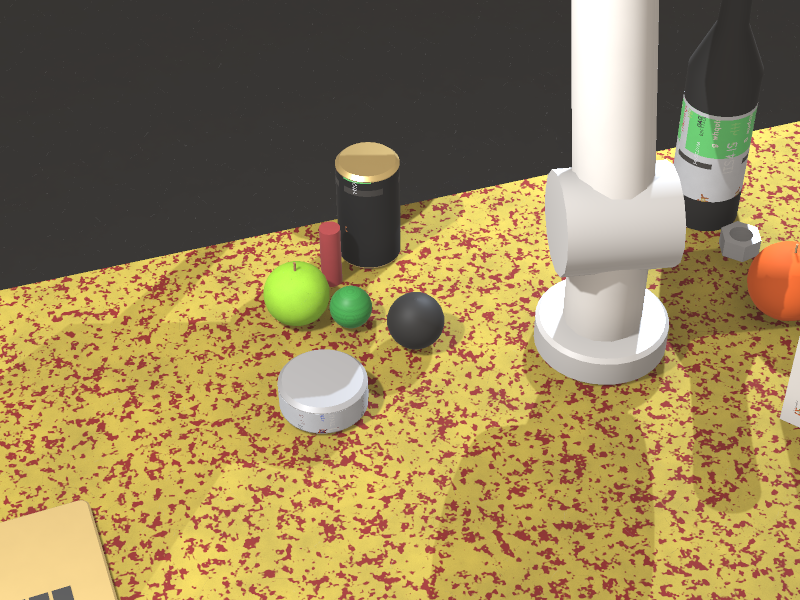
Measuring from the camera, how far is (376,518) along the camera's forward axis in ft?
4.24

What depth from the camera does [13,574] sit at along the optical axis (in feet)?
4.05

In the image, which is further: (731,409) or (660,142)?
(660,142)

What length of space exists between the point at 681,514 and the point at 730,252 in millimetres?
363

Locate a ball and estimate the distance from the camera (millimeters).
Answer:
(350,307), 1445 millimeters

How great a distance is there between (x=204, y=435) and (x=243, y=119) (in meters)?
2.07

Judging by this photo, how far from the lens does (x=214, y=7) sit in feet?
12.22

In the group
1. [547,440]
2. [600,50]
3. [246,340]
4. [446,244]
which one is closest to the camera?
[600,50]

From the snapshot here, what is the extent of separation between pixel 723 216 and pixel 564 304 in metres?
0.26

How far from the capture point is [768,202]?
1620 millimetres

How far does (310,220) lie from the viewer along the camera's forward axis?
3.08m

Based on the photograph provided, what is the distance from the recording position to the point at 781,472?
132.7cm

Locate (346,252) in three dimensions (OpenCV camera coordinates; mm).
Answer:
(-56, -50, 1535)

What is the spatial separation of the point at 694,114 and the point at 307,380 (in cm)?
48.9

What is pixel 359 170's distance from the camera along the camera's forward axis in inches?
57.78

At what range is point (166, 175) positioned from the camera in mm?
3202

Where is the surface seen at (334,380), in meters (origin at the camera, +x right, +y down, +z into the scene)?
(-0.061, 0.076, 1.370)

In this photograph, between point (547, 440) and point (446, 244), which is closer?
point (547, 440)
